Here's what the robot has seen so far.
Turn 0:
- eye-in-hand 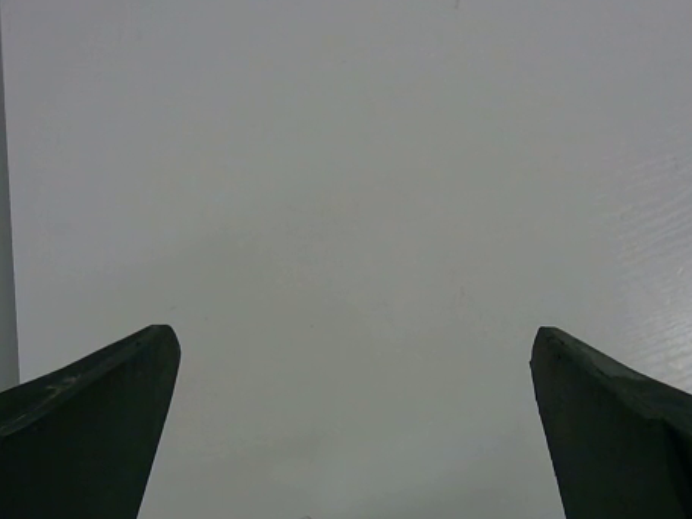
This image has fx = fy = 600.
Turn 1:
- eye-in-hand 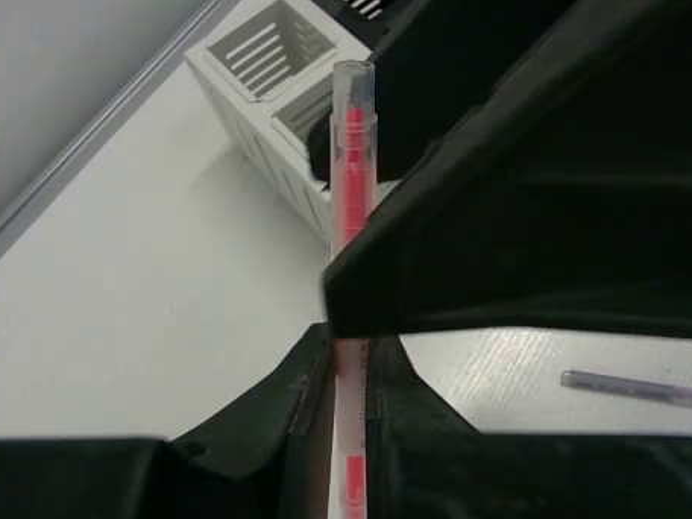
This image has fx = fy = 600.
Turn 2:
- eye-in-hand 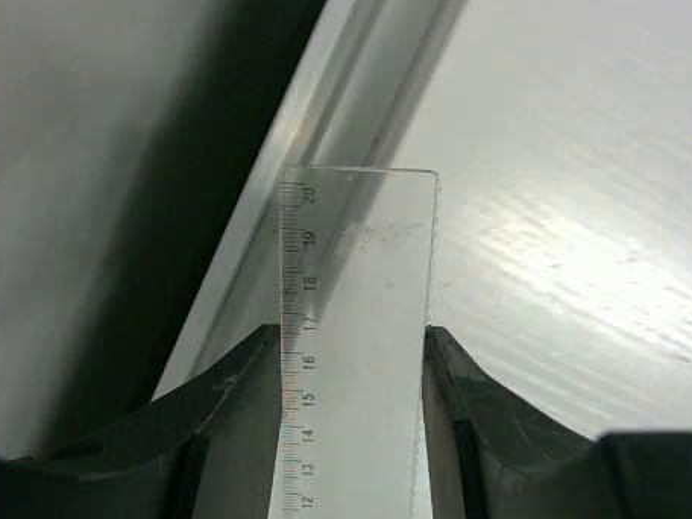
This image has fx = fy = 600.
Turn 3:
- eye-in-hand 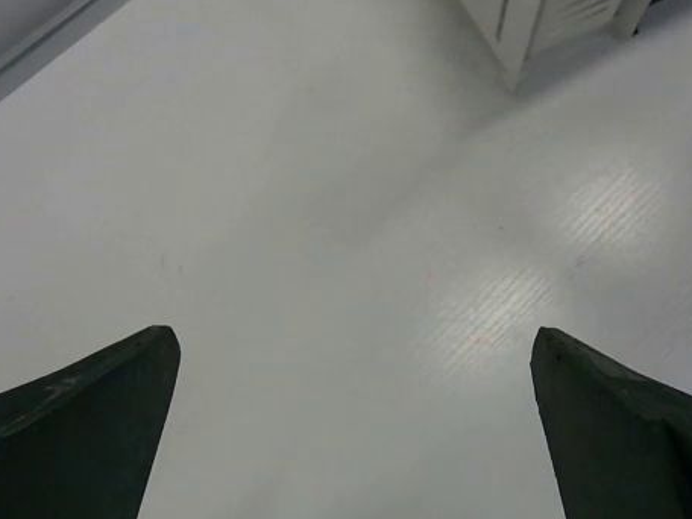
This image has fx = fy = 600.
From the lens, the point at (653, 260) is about 0.42 m away.
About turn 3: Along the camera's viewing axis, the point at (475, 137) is 0.46 m out.
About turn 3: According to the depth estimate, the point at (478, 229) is 0.44 m from the camera.
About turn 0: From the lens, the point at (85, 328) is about 0.40 m away.
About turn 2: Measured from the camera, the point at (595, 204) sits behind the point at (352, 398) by 0.06 m.
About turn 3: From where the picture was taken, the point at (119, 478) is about 0.12 m away.
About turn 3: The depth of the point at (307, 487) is 0.41 m.
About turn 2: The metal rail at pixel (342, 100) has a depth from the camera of 0.20 m.
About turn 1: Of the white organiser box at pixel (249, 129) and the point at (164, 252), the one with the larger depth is the point at (164, 252).
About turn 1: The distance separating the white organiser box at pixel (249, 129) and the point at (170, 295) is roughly 0.17 m.
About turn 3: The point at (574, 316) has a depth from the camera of 0.41 m.
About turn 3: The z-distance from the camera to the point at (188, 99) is 0.50 m.
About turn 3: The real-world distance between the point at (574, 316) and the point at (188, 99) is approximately 0.35 m.
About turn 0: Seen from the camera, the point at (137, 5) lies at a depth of 0.47 m.
